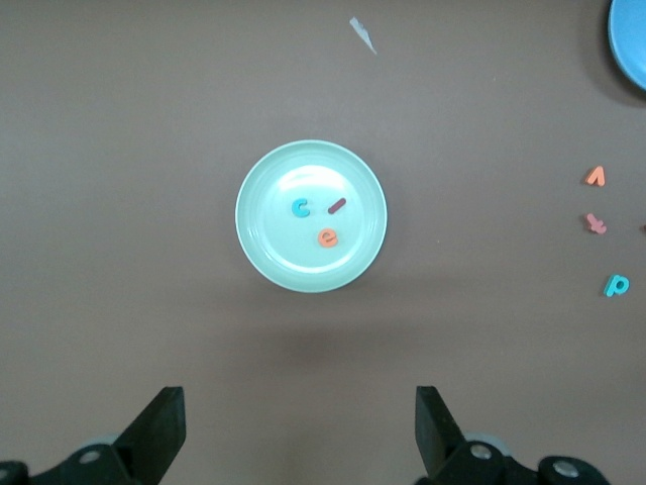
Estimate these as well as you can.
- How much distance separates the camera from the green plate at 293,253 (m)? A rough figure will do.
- Depth: 0.53 meters.
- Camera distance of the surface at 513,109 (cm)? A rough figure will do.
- 51 centimeters or so.
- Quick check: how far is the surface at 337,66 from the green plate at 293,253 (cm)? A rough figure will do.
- I'd say 25 centimeters.
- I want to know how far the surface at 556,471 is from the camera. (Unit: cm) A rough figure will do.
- It's 9 centimeters away.
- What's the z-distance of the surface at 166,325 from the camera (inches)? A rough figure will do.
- I'd estimate 22 inches.
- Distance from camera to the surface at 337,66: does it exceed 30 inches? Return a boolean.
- False
